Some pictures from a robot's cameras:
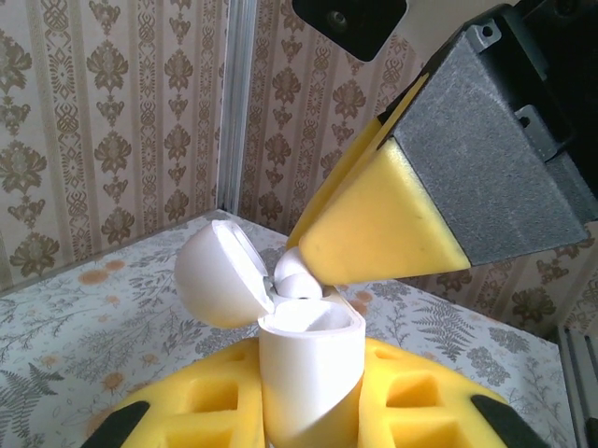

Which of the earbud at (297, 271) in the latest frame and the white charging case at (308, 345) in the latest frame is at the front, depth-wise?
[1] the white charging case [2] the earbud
[1]
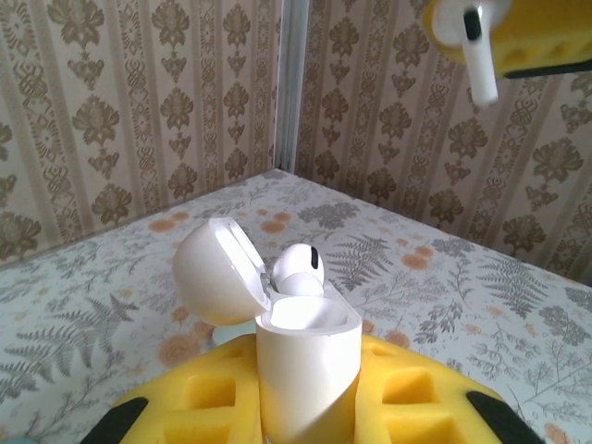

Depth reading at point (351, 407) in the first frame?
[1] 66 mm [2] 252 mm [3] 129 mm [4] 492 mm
[1]
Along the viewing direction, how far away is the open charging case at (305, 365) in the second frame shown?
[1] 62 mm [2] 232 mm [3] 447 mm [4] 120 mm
[1]
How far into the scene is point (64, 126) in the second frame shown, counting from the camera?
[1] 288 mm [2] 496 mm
[2]
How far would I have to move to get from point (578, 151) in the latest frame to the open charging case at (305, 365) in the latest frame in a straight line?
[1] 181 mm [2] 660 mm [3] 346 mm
[2]
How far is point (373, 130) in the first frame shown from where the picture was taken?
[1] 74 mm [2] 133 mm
[2]
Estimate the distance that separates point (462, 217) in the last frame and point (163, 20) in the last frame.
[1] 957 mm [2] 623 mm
[2]
